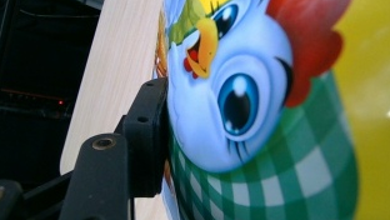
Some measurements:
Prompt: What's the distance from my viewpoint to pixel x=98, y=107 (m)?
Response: 0.42

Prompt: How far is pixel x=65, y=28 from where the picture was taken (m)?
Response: 1.72

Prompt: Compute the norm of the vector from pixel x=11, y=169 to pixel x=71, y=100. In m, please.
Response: 0.64

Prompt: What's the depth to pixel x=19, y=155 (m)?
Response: 1.35

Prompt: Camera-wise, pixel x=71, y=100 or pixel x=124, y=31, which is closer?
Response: pixel x=124, y=31

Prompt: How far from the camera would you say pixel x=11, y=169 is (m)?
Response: 1.33

